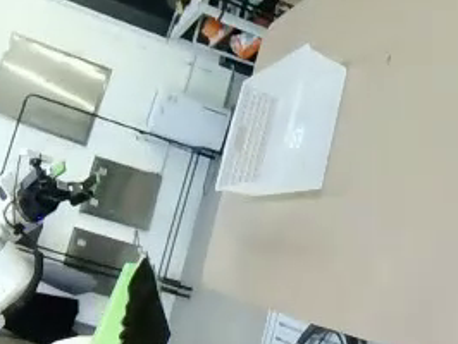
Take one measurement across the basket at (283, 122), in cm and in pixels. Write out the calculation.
Physical size ≈ 24.6 cm
Edge pixels: (266, 196), (299, 47)
Apparent size = √((299 − 266)² + (196 − 47)²) = 153 px
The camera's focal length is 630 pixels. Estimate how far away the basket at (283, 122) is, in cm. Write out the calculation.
Depth = focal length × physical size / apparent size = 630 × 24.6 / 153 = 101.3 cm
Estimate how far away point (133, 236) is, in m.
4.23
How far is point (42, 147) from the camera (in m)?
4.08
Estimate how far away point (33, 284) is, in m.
1.15
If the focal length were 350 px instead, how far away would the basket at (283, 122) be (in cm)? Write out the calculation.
Depth = focal length × physical size / apparent size = 350 × 24.6 / 153 = 56.3 cm
